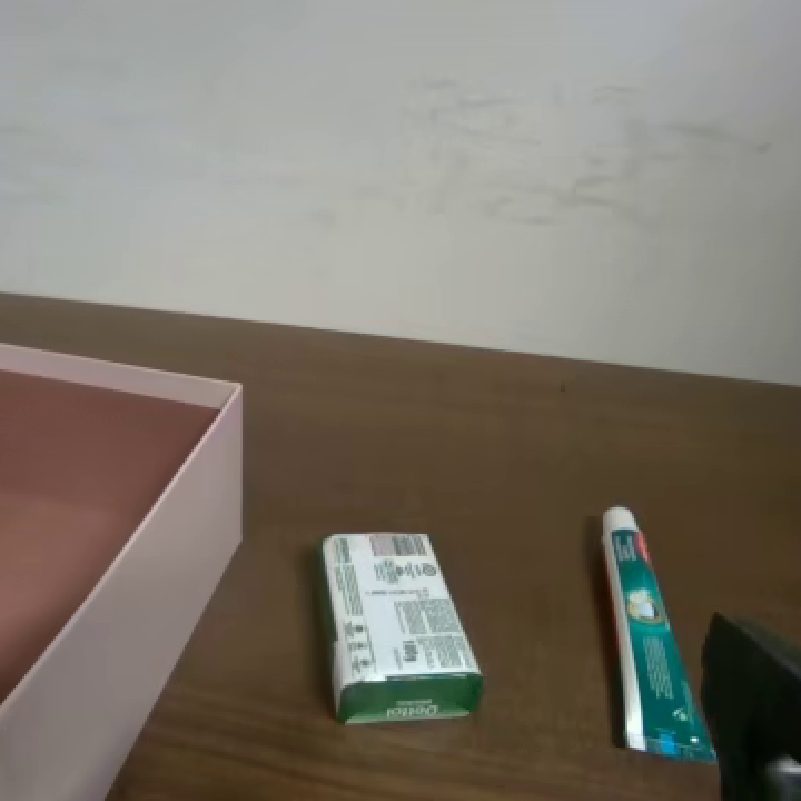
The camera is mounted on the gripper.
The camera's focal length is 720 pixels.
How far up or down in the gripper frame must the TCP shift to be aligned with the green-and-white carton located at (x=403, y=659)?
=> down 13.8 centimetres
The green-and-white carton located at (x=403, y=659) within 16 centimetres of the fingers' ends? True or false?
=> false
